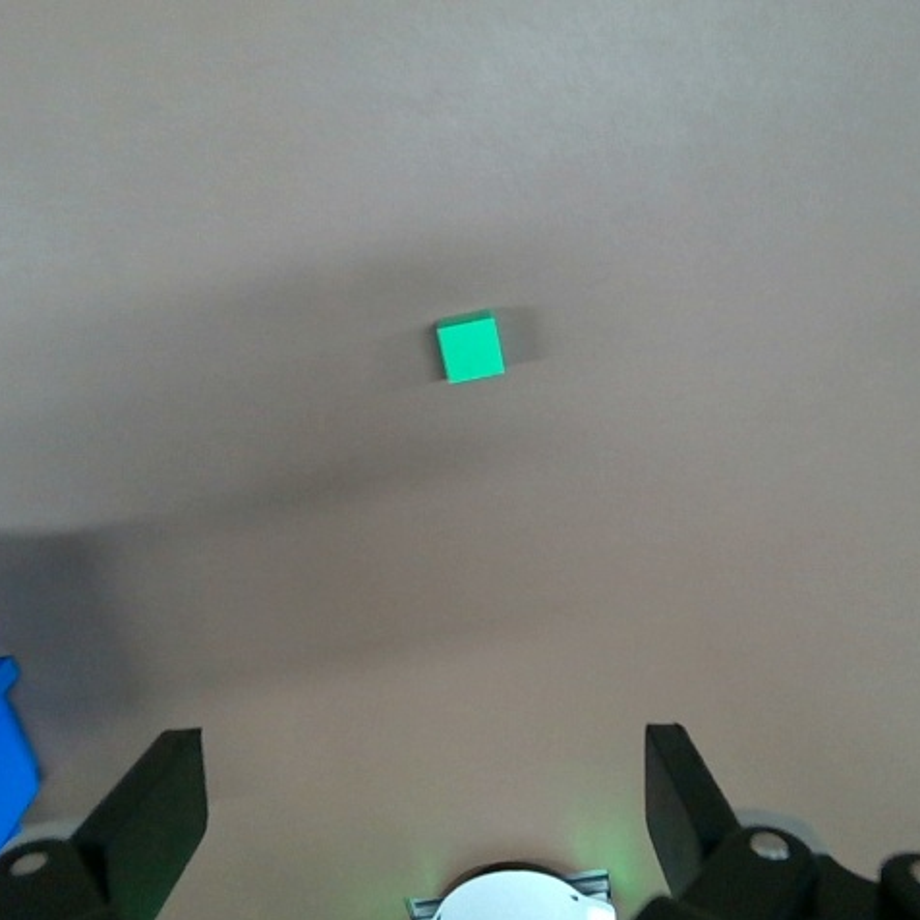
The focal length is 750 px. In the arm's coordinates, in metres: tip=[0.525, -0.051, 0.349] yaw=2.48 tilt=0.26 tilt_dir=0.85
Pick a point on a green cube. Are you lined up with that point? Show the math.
Green cube: at (468, 343)
Where the gripper would land: (460, 371)
Offset right in the picture ~ 0.006 m
Offset up in the picture ~ 0.019 m
Picture right, in the arm's axes = (cos(yaw), sin(yaw)) = (cos(2.48), sin(2.48)) = (-0.789, 0.614)
Picture up, in the arm's axes = (-sin(yaw), cos(yaw)) = (-0.614, -0.789)
Move = offset right * picture right + offset up * picture up = 0.006 * (-0.789, 0.614) + 0.019 * (-0.614, -0.789) = (-0.016, -0.011) m
Goal = tip + move = (0.525, -0.051) + (-0.016, -0.011) = (0.509, -0.062) m
Length of the move = sqrt((-0.016)**2 + (-0.011)**2) = 0.019 m
Lined up (within 0.02 m)? 0.019 < 0.02, so yes
